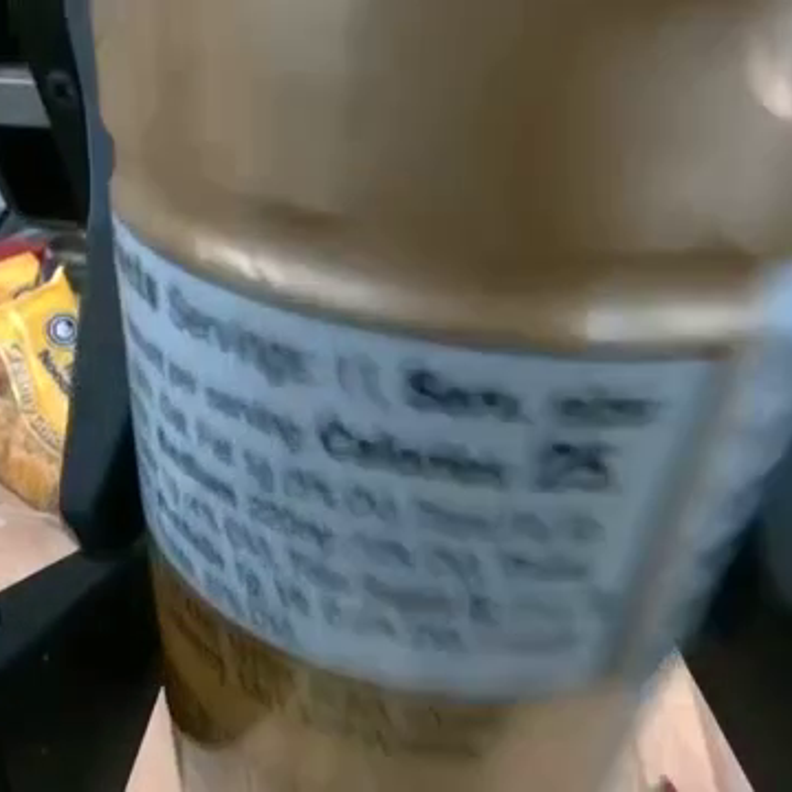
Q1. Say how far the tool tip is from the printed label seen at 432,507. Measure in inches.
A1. The fingertips are 2.3 in from the printed label seen at 432,507.

